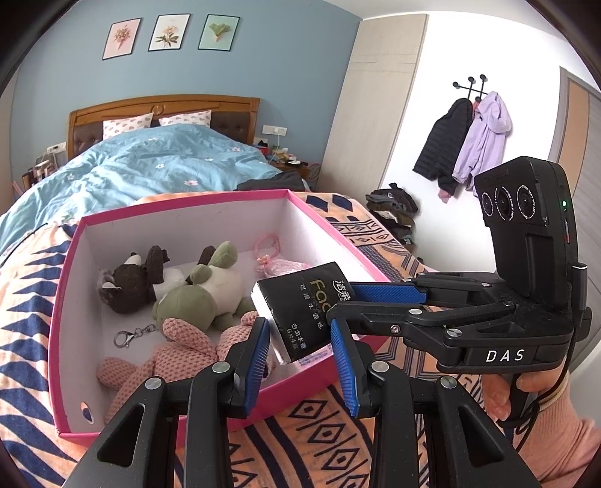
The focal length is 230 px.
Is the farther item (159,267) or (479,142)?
(479,142)

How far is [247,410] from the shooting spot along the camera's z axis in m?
0.066

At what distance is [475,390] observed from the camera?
9.18 inches

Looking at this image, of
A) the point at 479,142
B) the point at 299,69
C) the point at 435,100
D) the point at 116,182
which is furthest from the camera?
the point at 299,69

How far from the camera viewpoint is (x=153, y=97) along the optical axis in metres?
1.202

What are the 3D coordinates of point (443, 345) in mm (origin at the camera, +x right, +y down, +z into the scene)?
(58, 33, 79)

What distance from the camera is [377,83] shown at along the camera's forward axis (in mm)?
1502

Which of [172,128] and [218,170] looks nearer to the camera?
[218,170]

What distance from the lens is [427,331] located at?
0.092m

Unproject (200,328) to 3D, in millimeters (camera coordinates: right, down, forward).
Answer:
(-95, 59, 197)

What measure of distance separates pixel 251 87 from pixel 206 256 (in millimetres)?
2056

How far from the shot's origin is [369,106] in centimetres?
166.0

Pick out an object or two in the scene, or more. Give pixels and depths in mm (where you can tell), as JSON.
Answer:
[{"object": "pink knitted bunny", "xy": [169, 353], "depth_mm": 154}, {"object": "pink box", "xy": [64, 300]}, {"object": "green plush", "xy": [203, 297], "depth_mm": 210}, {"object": "blue-quilted bed", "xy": [150, 161], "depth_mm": 958}, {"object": "brown plush", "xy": [130, 276], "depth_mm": 199}]

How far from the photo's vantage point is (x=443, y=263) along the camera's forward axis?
4.618 feet

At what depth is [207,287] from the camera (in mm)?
221

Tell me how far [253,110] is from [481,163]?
1.804 meters

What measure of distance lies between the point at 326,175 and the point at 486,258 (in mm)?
1781

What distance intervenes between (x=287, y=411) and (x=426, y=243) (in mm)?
1635
